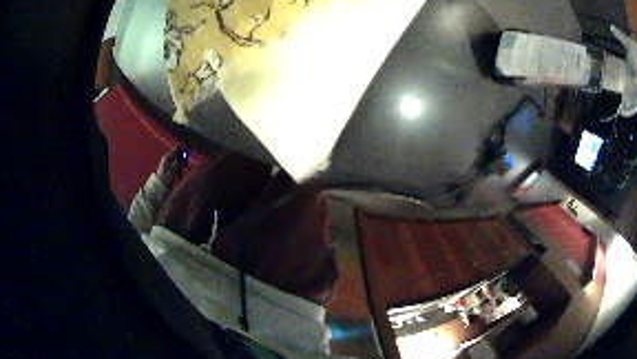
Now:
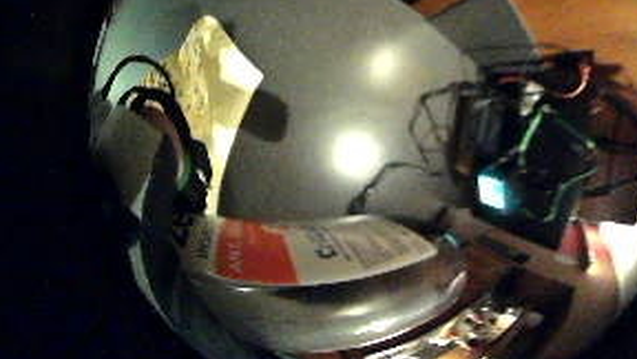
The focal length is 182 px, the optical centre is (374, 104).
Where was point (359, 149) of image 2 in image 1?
hidden
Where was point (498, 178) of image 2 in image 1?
[599, 136]
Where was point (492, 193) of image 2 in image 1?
[587, 152]
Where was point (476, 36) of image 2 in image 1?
[592, 2]
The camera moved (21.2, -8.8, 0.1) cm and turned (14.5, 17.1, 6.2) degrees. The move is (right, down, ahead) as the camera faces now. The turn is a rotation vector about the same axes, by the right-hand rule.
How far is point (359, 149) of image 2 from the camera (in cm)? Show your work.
Match in image 1: hidden, so can't triangulate
Depth ≈ 32.7 cm
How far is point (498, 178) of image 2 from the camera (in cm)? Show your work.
Match in image 1: (599, 136)
Lens distortion: too large to triangulate
Depth ≈ 37.6 cm
